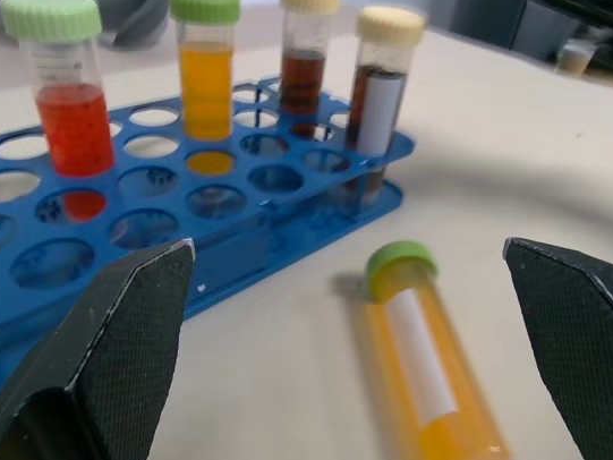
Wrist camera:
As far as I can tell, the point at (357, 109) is 270mm from the camera.
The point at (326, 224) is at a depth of 279mm.
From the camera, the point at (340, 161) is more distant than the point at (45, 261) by 92mm.
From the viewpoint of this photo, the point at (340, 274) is 255mm away.
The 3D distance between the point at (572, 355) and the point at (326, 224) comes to 206mm.
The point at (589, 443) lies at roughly 73mm from the camera.
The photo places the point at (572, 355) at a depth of 77mm.
